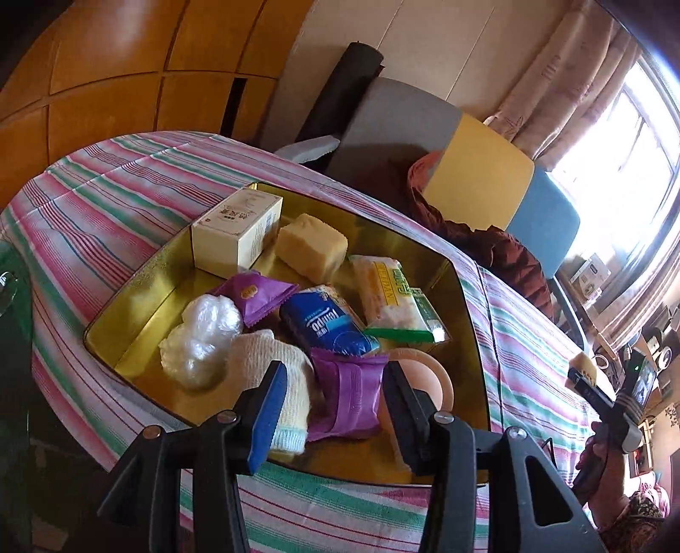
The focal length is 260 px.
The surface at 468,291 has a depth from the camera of 0.385 meters.
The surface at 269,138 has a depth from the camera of 1.193 meters.
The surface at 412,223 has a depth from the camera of 0.478 meters.
